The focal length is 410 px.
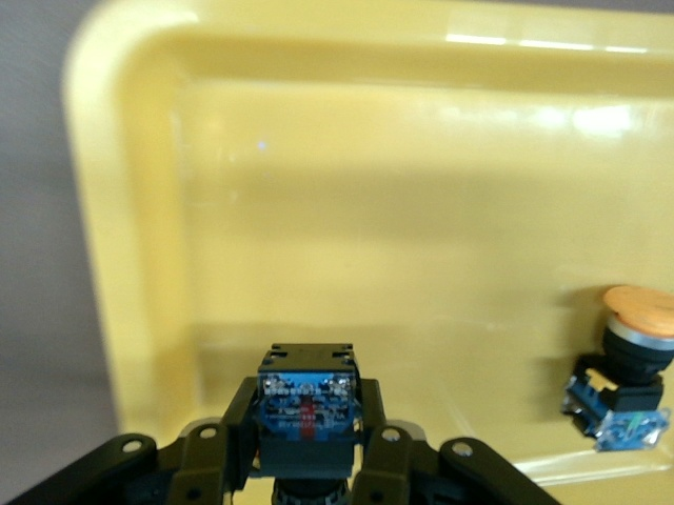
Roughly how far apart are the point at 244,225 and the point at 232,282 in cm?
2.6

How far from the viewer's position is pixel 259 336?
0.186 meters

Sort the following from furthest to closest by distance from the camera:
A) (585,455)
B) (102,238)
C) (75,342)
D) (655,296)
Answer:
(585,455) > (655,296) > (75,342) > (102,238)

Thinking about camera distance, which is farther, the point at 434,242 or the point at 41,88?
the point at 434,242

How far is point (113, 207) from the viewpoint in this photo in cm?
13.6

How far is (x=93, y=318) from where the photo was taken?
16.9 cm

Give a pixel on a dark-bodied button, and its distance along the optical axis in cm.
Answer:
[308, 405], 13.0 cm

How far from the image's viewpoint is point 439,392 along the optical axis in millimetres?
210

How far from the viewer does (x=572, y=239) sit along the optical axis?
0.196m

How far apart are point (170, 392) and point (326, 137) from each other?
4.91 inches

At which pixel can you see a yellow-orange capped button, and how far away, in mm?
(627, 363), 192 mm

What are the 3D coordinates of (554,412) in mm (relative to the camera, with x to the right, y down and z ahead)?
(121, 90, 228)

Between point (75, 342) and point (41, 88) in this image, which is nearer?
point (41, 88)

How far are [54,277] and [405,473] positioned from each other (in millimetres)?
152

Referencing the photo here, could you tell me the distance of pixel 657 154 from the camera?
0.624 ft

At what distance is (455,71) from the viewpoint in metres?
0.155

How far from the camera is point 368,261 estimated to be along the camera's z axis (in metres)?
0.183

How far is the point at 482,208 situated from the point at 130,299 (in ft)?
0.495

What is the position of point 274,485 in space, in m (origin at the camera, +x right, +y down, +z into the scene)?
(-0.023, 0.080, 0.139)
